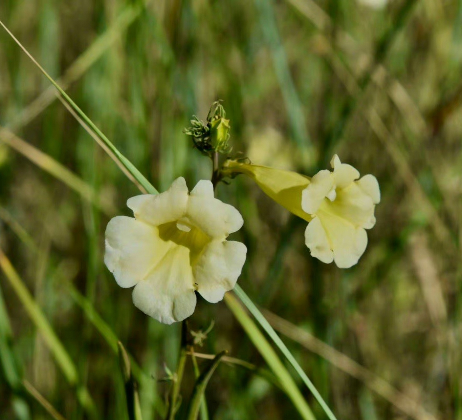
The direct distance between the flower corolla tube at <324, 206> and the green stem at <179, 374> works out to 0.060 m.
The range from the camera to the green stem at <179, 374> is 0.225 m.
From the viewpoint of this photo, the green flower bud cluster at <211, 131> is 0.223 m away.
The camera is separated from the flower corolla tube at <324, 206> by 0.246 m.
The range from the camera to the spot at pixel <170, 231> is 0.237 m.
